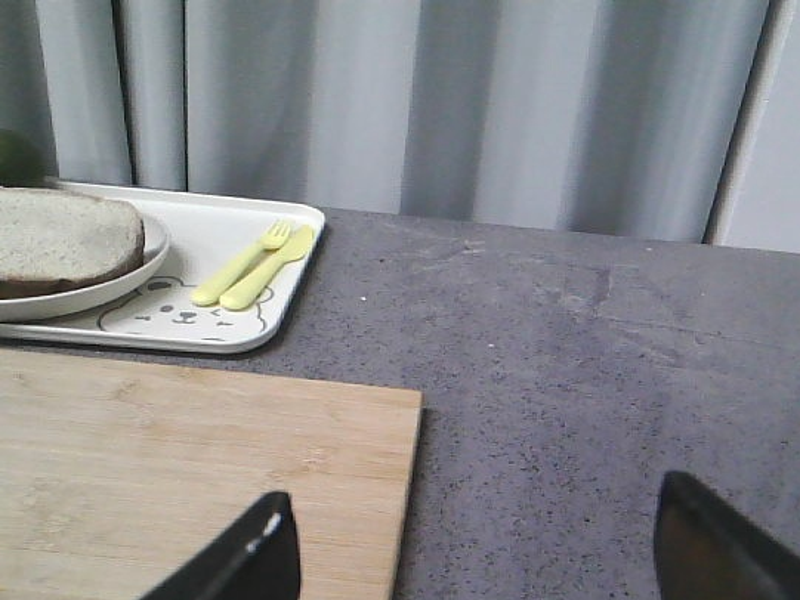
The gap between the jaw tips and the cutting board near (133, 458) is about 12.7 in.
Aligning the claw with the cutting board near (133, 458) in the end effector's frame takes 7.1 in to the left and 4.8 in down.
